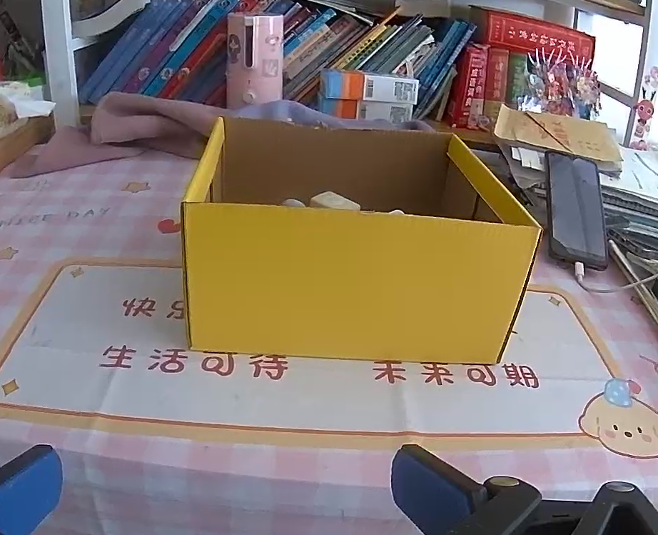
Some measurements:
Question: How far off is the spot at pixel (547,431) from whoever took this picture, in cm? Just the number.
Answer: 34.6

Question: How far off is the spot at pixel (409,327) from whoever took this picture, in cm? Just the number.
Answer: 37.6

Question: How far off is the spot at pixel (360,376) from whoever took this picture, in cm? Just the number.
Answer: 37.5

Question: How far off is the spot at pixel (108,364) from whoever took this picture, in cm? Just the number.
Answer: 35.0

Question: How far off is the spot at pixel (342,101) from whoever took this picture, in cm? Just the number.
Answer: 78.7

Question: How far off is the spot at pixel (270,191) from whoever took this picture, in cm? Just the number.
Answer: 53.8

